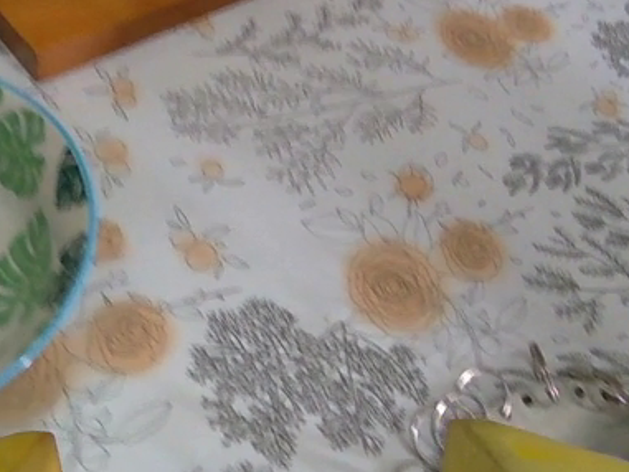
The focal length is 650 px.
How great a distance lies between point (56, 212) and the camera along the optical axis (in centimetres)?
19.4

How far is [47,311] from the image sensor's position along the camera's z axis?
0.173 meters

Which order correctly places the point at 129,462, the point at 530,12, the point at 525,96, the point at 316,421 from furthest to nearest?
1. the point at 530,12
2. the point at 525,96
3. the point at 316,421
4. the point at 129,462

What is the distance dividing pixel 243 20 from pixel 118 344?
0.603 ft

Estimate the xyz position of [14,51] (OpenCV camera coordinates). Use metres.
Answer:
(-0.133, -0.081, 0.269)

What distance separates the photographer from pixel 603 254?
300 mm

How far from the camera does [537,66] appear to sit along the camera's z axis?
1.193 ft

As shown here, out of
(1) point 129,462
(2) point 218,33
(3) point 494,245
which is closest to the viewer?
(1) point 129,462

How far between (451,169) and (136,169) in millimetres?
143

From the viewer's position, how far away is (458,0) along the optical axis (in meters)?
0.379

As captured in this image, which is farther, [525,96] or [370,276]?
[525,96]

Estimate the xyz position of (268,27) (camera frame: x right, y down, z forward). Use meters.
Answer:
(-0.024, -0.106, 0.325)

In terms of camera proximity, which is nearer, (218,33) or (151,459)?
(151,459)

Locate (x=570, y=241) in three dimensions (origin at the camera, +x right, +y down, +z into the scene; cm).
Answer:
(11.2, 0.2, 29.9)

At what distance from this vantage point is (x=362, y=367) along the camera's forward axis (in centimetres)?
23.8

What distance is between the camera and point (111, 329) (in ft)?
0.720

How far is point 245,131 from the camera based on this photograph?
11.18 inches

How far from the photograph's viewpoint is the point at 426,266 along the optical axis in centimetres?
27.0

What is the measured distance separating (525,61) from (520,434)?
1.023ft

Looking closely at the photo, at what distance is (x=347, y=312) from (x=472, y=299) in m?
0.054

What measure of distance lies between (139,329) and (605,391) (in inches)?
7.03

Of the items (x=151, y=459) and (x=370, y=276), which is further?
(x=370, y=276)

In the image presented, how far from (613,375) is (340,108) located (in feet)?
0.527
